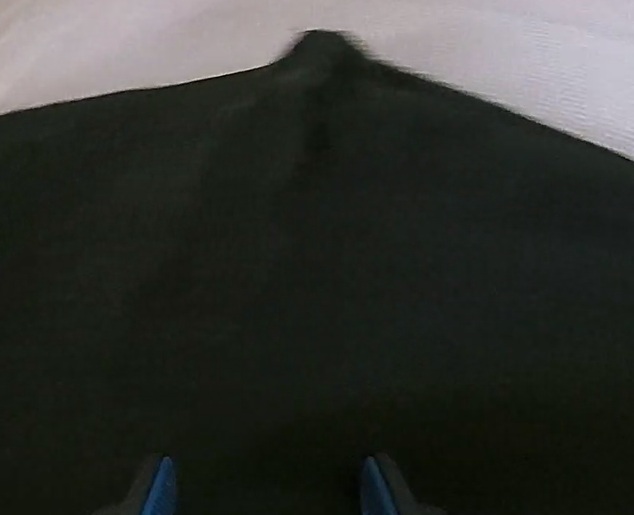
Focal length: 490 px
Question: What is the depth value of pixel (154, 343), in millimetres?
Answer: 145 mm

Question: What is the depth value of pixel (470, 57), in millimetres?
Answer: 194 mm

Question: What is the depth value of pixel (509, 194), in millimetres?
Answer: 148 mm

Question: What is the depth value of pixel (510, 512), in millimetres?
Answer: 105 mm

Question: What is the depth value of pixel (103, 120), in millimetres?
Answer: 205 mm

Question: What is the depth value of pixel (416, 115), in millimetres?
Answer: 167 mm

